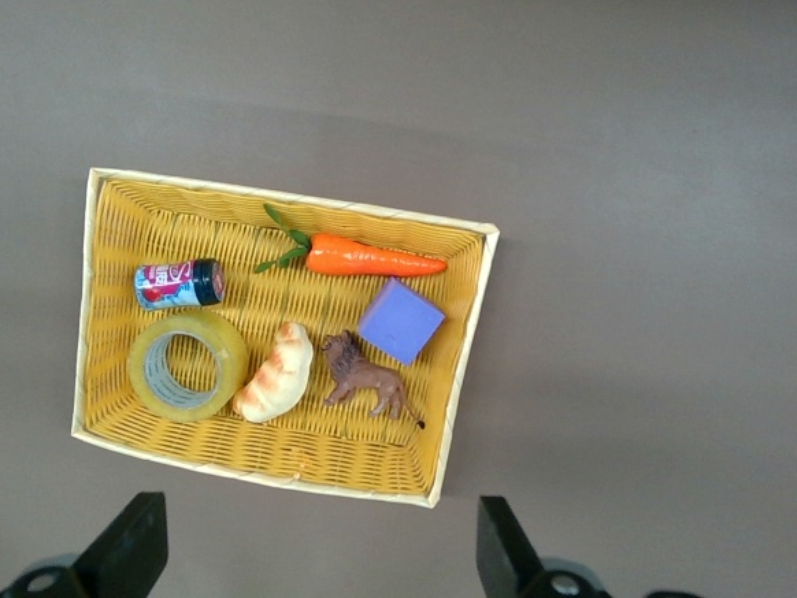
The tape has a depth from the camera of 55.2 centimeters.
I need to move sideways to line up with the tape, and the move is 19.4 centimeters to the left.
